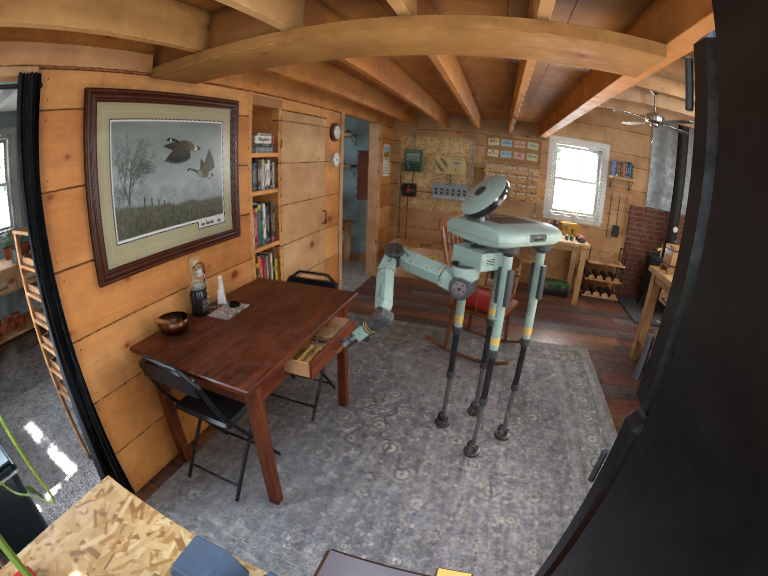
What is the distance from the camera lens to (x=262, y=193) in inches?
89.36

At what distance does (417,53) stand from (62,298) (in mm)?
1630

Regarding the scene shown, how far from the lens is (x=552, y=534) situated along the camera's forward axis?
133.9 cm

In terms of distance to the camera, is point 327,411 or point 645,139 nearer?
point 327,411

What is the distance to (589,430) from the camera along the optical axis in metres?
2.03

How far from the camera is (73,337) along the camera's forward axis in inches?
43.32

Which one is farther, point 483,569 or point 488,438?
point 488,438

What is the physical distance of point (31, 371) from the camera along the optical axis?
211.7cm

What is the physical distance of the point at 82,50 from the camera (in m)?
0.85

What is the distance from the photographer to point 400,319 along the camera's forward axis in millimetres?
3614

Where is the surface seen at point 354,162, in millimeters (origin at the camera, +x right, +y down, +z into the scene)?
(-417, -1776, 5031)

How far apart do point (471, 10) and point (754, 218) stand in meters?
1.42

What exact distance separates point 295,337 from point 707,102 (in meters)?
1.57

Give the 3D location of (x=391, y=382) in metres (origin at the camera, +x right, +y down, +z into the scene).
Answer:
(0.053, 0.673, 2.581)

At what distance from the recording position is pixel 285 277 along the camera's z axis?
271.3 centimetres

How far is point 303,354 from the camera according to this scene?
63.35 inches

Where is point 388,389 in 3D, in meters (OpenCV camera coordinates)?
(0.031, 0.702, 2.498)

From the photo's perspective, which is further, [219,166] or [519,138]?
[519,138]

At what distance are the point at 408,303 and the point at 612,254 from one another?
9.518ft

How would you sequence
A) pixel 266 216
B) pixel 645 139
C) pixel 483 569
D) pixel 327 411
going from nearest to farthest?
pixel 483 569 → pixel 327 411 → pixel 266 216 → pixel 645 139

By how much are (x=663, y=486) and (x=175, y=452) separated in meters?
2.17

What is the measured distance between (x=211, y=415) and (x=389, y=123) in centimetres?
416.5

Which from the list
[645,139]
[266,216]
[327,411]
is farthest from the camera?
[645,139]
